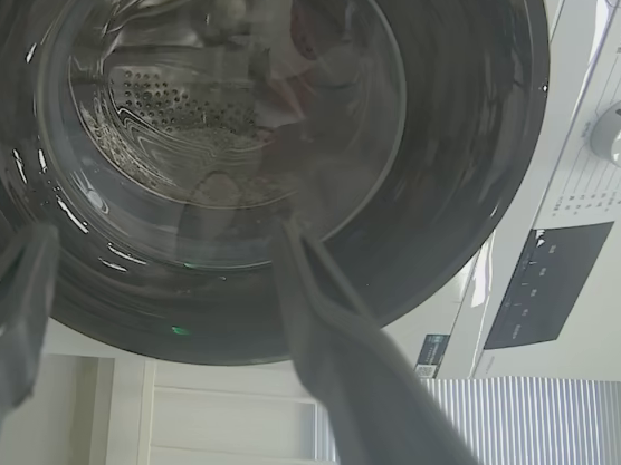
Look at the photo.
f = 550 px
- Where along the depth axis is the surface at x=611, y=142, counting from the camera?
- 495 mm.
- Depth of the surface at x=567, y=268 from the viewer?
- 592 mm.
- What is the true 3D distance from the surface at x=330, y=118 to the surface at x=567, y=268?
- 283 mm.
- Give me the depth of the surface at x=312, y=119.
- 493 mm.
